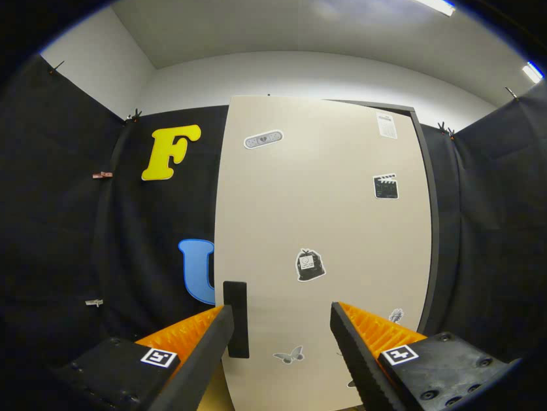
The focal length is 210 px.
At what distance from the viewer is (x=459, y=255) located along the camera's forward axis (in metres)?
0.734

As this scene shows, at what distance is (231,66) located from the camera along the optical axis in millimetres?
1049

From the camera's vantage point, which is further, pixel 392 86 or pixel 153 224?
pixel 392 86

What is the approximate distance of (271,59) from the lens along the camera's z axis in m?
1.053

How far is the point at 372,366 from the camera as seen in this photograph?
62 mm

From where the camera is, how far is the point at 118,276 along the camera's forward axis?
714 mm

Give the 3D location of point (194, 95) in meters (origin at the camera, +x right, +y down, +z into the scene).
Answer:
(-0.443, -0.700, 0.990)

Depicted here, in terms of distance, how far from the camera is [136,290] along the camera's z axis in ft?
2.318

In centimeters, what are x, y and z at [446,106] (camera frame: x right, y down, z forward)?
(114.4, -79.5, 93.5)

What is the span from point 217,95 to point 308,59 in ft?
2.137

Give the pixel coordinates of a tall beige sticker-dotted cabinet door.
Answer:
[316,247]

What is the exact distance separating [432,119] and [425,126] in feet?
0.410

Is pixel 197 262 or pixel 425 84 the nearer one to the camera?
pixel 197 262

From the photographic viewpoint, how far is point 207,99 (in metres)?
0.974

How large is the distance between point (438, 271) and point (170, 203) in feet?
4.012

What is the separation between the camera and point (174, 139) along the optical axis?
864 millimetres

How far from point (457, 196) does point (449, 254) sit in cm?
34.0

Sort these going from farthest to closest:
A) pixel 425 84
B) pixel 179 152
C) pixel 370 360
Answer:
pixel 425 84 → pixel 179 152 → pixel 370 360
